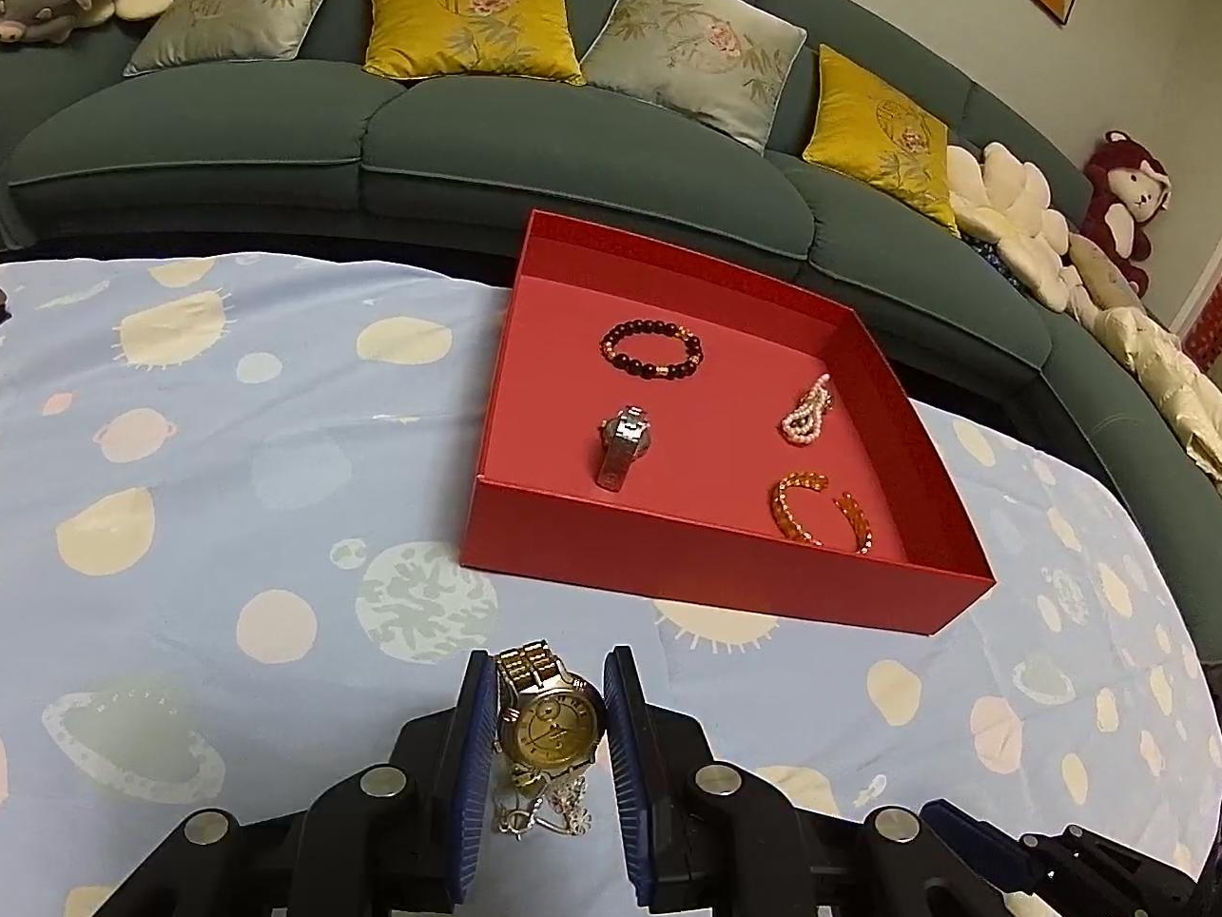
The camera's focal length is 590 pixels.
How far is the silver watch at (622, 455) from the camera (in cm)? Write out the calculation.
True size: about 3.7 cm
Endpoints: (619, 489), (628, 407)
Size in the image = sqrt((628 - 619)^2 + (489 - 407)^2) = 82 px
Depth = focal length * true size / size in the image = 590 * 3.7 / 82 = 26.6 cm
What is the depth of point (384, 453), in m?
0.248
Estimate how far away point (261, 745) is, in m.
0.161
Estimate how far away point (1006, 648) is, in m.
0.266
